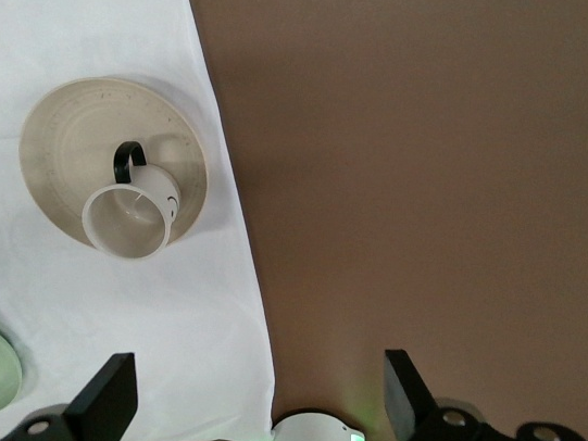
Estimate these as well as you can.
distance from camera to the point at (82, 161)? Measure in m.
0.520 m
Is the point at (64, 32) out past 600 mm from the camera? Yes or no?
no
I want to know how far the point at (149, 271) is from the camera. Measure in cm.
59.4 cm
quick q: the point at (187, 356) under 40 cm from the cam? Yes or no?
no
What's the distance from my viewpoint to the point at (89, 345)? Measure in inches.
25.7 in
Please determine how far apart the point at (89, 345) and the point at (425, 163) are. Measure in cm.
56.6 cm
